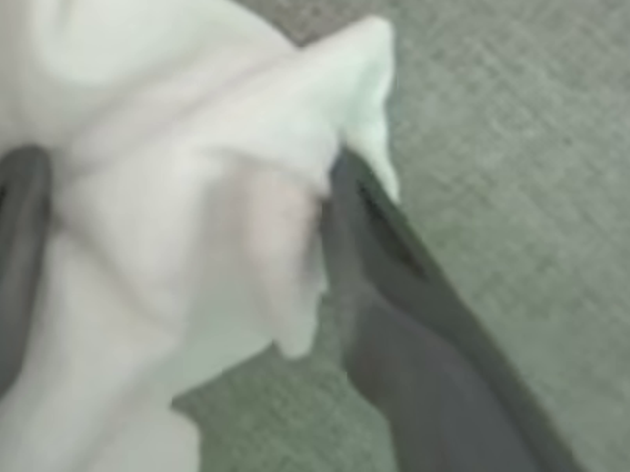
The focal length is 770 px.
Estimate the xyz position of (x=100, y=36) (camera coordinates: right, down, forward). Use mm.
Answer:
(-24, -23, 83)

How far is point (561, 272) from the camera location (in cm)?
10.6

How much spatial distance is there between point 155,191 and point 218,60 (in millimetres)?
17

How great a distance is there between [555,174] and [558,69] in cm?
1.3

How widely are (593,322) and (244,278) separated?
0.153 feet

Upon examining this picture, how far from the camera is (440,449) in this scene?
0.076 metres

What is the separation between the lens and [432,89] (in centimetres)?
9.3

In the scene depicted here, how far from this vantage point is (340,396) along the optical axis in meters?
0.105

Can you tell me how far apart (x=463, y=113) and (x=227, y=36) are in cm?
3.0

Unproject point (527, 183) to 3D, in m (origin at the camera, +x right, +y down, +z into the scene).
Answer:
(0.026, -0.007, 0.100)

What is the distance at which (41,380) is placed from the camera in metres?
0.093

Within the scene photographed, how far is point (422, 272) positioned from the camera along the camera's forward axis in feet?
0.286

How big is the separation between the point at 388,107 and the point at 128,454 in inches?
2.21

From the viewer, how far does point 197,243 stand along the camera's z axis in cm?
9.2

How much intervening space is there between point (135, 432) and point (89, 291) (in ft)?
0.068

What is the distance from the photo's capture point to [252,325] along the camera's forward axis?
0.100 metres

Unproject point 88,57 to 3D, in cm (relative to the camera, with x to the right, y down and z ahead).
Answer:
(-2.6, -2.1, 8.4)

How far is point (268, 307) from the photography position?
98 millimetres
